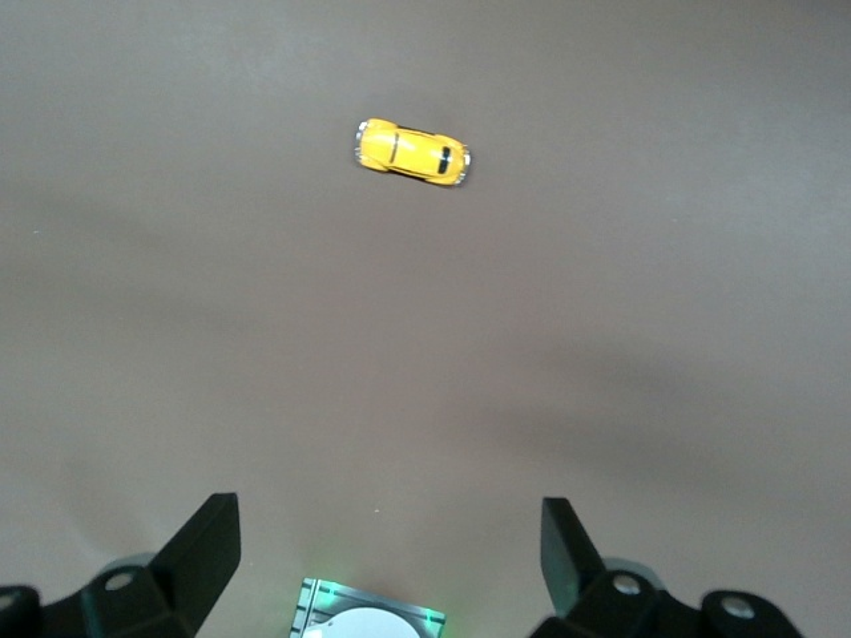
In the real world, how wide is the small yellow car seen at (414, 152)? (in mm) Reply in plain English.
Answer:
The true width of the small yellow car seen at (414, 152) is 43 millimetres.
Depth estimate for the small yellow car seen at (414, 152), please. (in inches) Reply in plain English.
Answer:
The depth of the small yellow car seen at (414, 152) is 20 inches.
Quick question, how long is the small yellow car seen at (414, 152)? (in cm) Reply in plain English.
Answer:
Measured end to end, the small yellow car seen at (414, 152) is approximately 11 centimetres.
